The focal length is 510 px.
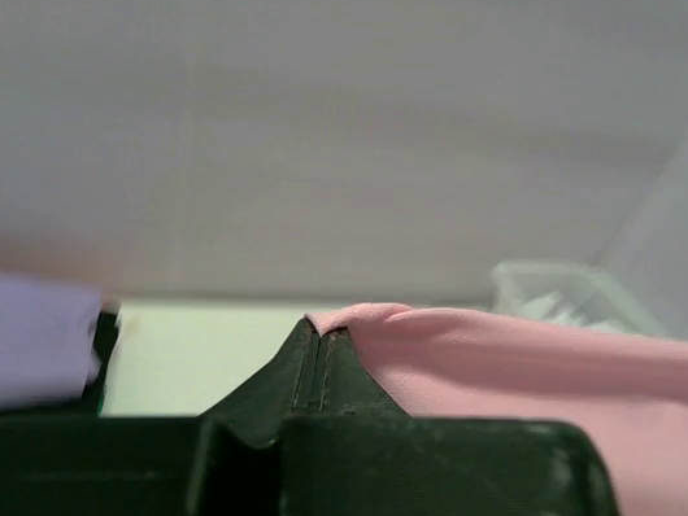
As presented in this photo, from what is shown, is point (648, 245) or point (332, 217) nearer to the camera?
point (332, 217)

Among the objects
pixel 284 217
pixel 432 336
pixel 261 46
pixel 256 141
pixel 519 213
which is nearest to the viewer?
pixel 432 336

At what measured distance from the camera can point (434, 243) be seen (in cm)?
89.0

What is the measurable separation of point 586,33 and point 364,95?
0.326 metres

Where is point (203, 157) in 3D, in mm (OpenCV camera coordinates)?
(-188, -134, 682)

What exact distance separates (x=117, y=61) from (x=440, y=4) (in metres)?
0.393

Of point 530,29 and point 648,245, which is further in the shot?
point 648,245

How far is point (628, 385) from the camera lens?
0.231 meters

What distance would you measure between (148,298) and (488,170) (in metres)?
0.580

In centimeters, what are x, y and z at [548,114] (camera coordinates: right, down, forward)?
(31.4, -22.0, 78.8)

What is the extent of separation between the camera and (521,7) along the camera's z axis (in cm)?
66.8

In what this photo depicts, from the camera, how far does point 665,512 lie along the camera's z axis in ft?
0.747

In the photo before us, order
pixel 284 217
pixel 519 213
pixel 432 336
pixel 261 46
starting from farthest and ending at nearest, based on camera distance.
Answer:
1. pixel 519 213
2. pixel 284 217
3. pixel 261 46
4. pixel 432 336

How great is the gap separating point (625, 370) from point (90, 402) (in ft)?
1.762

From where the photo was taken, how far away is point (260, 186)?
0.731 metres

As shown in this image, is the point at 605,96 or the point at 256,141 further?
the point at 605,96

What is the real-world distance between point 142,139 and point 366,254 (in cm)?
39.5

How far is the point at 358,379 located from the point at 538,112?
781 mm

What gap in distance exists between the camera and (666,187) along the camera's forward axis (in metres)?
0.914

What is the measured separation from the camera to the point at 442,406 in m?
0.222

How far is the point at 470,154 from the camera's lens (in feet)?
2.605

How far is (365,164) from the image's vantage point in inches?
29.77

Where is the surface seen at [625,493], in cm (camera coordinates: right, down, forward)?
(12.9, 10.8, 22.8)
